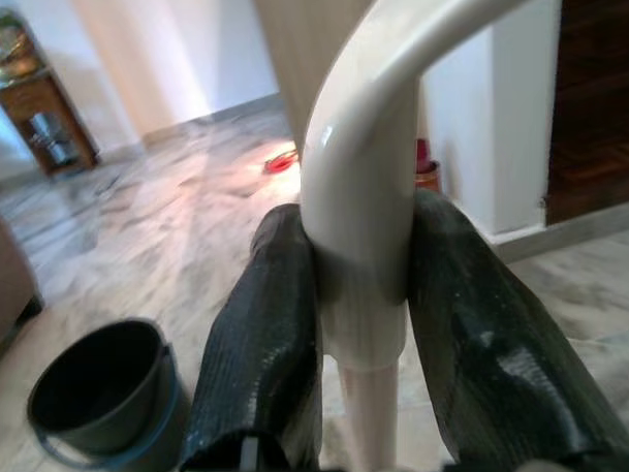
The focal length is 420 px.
Input: For this photo, is point (459, 24) or point (163, 365) closer to the camera? Use a full sentence.
Output: Looking at point (459, 24) and point (163, 365), what sits nearer the lens is point (459, 24).
Input: Depth check: is point (381, 242) in front of point (98, 433) from the camera's point of view?
Output: yes
Input: Camera-to-point (512, 160) range? Use a full sentence.
Output: The distance between the camera and point (512, 160) comes out to 97 cm.
Input: Give an estimate of the distance between point (142, 411) and point (512, 160). Use a full sentence.
Output: The direct distance between point (142, 411) and point (512, 160) works out to 96 cm.
Input: Under 200 cm from the camera, point (170, 409)?
Output: yes
Input: the depth at point (142, 411)? Use a full sentence.
Output: The distance between the camera and point (142, 411) comes out to 81 cm.
Input: distance from point (163, 365) to point (381, 242)? Tell me briefly.
Output: Straight-line distance, point (163, 365) to point (381, 242): 86 cm.
